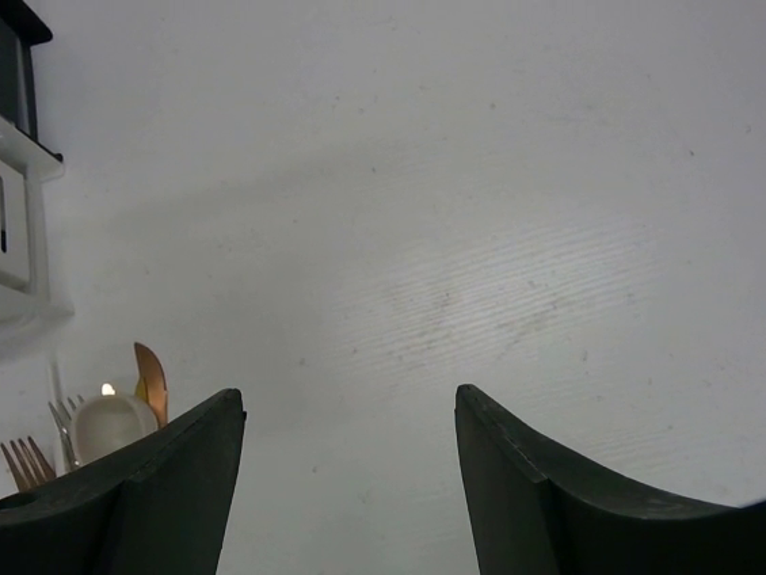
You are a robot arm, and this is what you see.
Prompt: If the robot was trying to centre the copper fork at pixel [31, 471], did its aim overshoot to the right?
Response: Yes.

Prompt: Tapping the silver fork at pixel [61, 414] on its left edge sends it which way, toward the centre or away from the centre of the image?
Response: Toward the centre.

